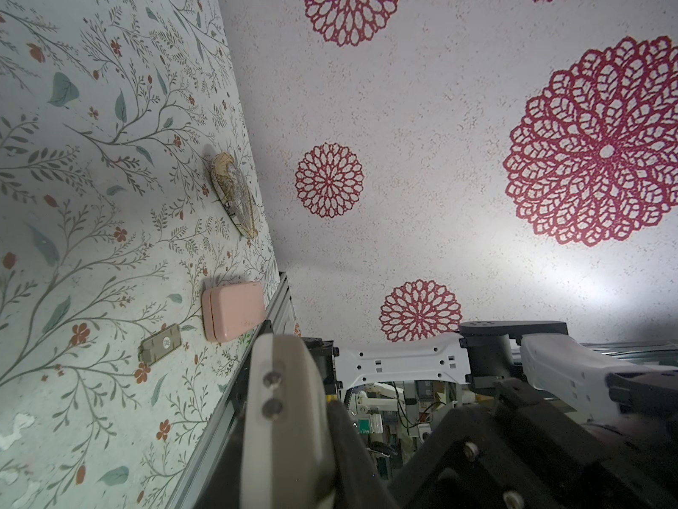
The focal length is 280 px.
Prompt: From where this photo was taken, how far away is pixel (388, 288)? Measure in inches.
Response: Approx. 31.5 inches

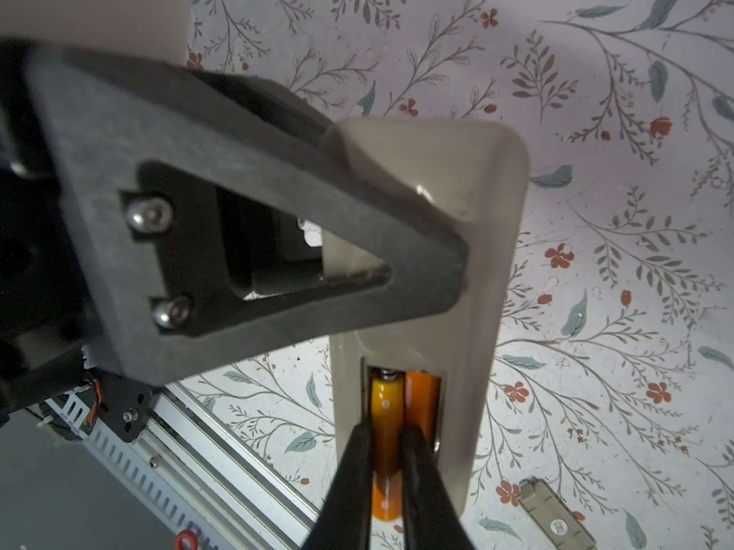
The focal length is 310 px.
Prompt: From where this photo was taken, how far away is pixel (542, 396)? Measure in inches.
Response: Approx. 8.4 inches

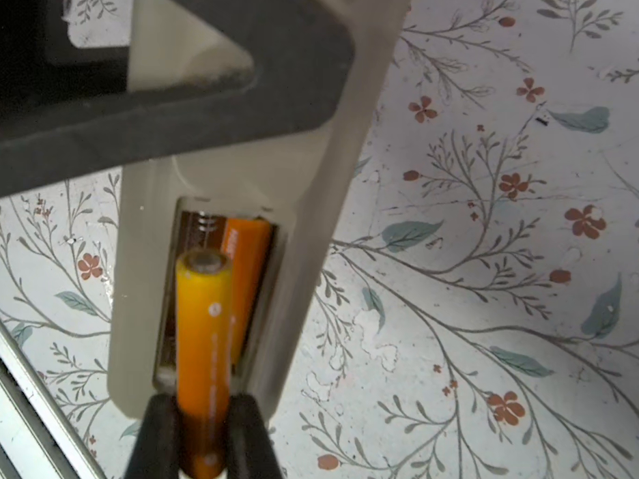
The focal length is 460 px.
Prompt: From where this photo was taken, how far away is pixel (470, 230)? Measure in inches.
Response: Approx. 10.7 inches

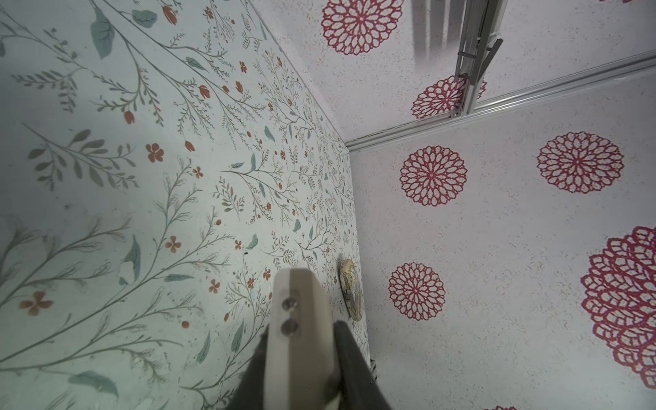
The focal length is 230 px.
Prompt: From where this photo was taken, how far away is pixel (139, 359)? Measure in inches.
Response: Approx. 6.8 inches

